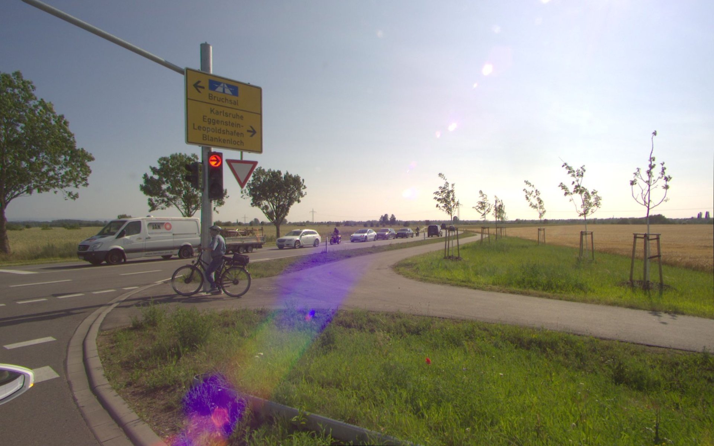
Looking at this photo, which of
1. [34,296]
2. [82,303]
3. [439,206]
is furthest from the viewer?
[439,206]

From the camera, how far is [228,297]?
28.8 feet

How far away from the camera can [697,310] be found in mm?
8470

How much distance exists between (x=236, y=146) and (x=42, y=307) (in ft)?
17.2

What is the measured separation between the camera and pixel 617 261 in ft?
69.0

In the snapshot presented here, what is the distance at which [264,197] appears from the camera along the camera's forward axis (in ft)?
172

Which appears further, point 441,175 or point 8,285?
point 441,175

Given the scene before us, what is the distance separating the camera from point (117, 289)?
373 inches

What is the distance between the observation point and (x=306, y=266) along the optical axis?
1695 cm

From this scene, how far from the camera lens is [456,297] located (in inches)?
378

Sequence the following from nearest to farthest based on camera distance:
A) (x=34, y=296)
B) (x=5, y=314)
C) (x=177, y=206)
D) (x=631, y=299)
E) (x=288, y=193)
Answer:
(x=5, y=314), (x=34, y=296), (x=631, y=299), (x=177, y=206), (x=288, y=193)

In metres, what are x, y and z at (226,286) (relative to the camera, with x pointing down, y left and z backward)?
(1.34, 3.24, -9.02)

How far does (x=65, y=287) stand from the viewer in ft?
32.4

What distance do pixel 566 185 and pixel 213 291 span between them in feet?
70.6

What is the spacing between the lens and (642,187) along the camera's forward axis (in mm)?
13004

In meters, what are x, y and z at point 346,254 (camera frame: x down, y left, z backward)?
(1.46, 0.67, -22.36)

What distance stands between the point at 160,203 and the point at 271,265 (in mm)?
28115

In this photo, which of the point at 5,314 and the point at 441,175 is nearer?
the point at 5,314

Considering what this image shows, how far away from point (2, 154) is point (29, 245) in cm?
1064

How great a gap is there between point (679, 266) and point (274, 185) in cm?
4111

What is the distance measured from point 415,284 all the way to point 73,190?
30.0 m

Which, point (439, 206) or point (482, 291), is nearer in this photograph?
point (482, 291)

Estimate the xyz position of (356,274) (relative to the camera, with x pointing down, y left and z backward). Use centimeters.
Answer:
(167, 3, -1424)
